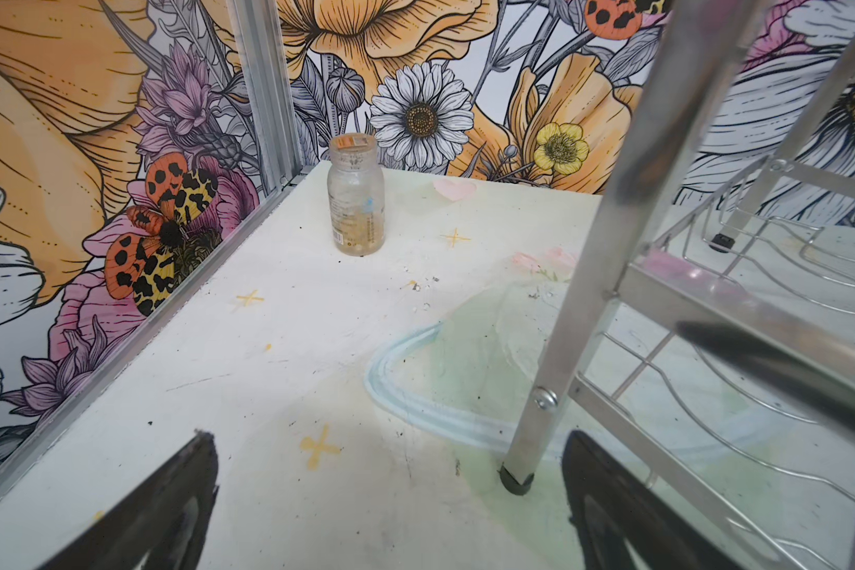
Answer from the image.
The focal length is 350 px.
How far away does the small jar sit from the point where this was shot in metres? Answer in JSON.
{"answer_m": 0.265}
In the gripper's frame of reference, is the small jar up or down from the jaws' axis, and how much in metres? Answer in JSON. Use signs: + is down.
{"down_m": -0.019}
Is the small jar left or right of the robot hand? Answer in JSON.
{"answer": "left"}
